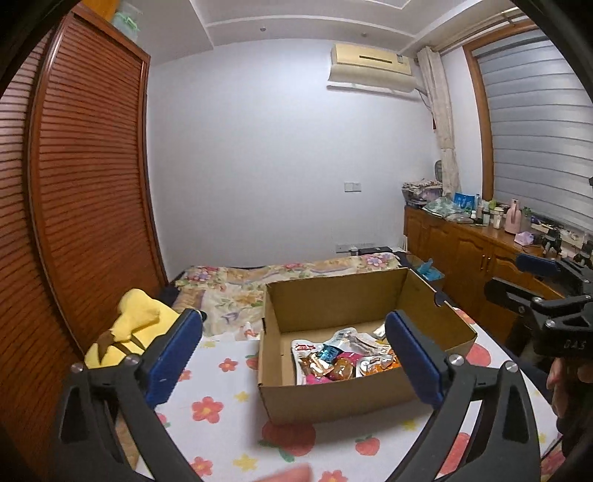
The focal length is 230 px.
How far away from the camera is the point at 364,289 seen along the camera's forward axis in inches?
17.73

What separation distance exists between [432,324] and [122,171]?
3.983ft

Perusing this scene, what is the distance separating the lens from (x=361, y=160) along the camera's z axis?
6.530ft

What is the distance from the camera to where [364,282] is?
1.462 feet

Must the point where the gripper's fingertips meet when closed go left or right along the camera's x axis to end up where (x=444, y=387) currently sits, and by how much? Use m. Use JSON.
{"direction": "right", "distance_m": 0.053}

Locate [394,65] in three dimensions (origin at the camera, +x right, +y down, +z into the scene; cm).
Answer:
(94.2, -171.3, 150.7)

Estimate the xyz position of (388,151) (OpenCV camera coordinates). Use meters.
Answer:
(0.919, -0.925, 1.977)

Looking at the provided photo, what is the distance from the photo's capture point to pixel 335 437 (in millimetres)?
232

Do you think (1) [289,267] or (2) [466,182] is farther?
(2) [466,182]

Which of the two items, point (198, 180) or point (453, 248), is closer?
point (453, 248)

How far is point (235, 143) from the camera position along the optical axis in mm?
1837

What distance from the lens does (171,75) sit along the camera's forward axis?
59.90 inches

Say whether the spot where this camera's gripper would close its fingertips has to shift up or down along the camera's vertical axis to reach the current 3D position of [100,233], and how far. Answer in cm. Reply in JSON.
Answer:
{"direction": "up", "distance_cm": 8.1}

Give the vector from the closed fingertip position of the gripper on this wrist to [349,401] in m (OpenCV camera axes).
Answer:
(0.070, 0.164, 0.105)

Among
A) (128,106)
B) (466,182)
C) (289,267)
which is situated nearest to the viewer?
(128,106)

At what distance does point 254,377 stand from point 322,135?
199.8cm

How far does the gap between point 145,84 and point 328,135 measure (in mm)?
1566

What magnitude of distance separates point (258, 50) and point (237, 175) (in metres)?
1.288

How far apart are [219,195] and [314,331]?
1798 millimetres

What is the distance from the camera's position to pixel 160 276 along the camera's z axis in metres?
1.104

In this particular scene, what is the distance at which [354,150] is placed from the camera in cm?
195.2

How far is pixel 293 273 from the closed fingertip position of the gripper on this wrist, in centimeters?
122.8

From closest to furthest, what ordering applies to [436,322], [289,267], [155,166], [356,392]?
[356,392] → [436,322] → [289,267] → [155,166]

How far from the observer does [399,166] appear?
6.656ft

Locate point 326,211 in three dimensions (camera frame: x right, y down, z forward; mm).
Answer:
(296, -323, 2122)

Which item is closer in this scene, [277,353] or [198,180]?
[277,353]

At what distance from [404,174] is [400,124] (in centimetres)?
52.1
